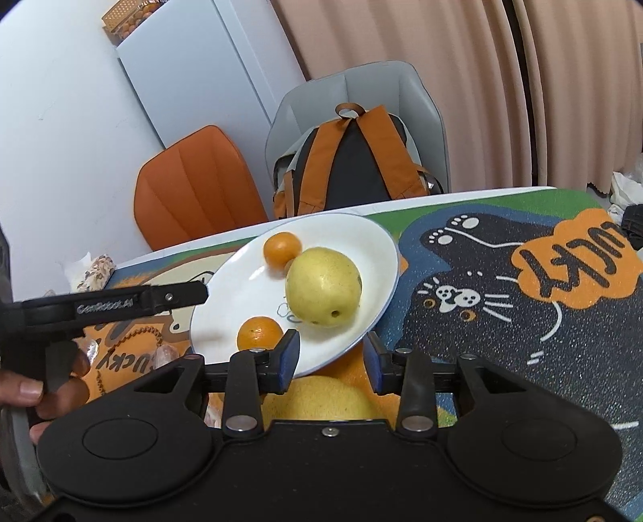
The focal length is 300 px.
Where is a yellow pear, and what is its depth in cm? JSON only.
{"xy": [324, 292], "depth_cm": 22.0}
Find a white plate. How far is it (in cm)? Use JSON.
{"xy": [374, 249], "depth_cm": 27.6}
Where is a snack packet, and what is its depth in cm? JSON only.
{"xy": [96, 271], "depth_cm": 55.0}
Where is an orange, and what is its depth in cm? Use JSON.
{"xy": [260, 333], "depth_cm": 22.3}
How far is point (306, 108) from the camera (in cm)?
73.0
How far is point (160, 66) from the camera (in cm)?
81.4
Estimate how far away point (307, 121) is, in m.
0.74
